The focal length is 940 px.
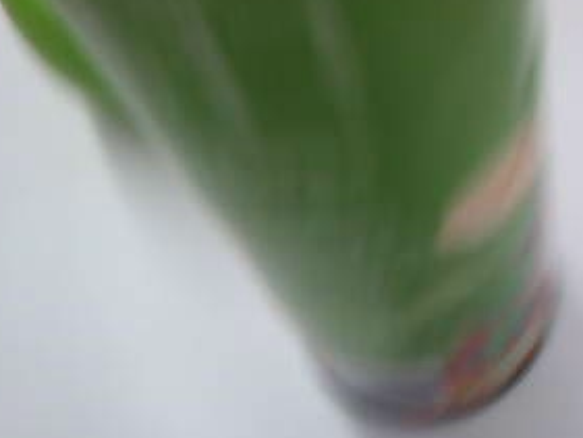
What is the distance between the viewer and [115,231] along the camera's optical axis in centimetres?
29.0

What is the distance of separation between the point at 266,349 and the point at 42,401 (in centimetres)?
6.9

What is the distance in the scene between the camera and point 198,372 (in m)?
0.262

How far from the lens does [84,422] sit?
26.5 centimetres

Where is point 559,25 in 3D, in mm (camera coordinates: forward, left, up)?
(277, -77, 55)

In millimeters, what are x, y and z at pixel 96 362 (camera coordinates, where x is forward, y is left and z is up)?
(272, 57, -42)

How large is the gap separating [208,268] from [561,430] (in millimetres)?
108

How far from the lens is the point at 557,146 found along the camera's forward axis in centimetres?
26.2

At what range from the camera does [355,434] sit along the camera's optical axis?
9.57 inches

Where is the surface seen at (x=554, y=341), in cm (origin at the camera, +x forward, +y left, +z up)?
(23.9, -6.7, -3.1)

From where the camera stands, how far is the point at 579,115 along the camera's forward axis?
0.264 metres

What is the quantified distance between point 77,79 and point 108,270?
5.7 cm

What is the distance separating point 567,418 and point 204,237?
0.377 ft

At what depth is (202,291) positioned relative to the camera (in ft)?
0.896

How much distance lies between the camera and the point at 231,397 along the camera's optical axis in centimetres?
25.7

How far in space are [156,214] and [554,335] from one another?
0.403 feet

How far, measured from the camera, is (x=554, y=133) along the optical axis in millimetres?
264
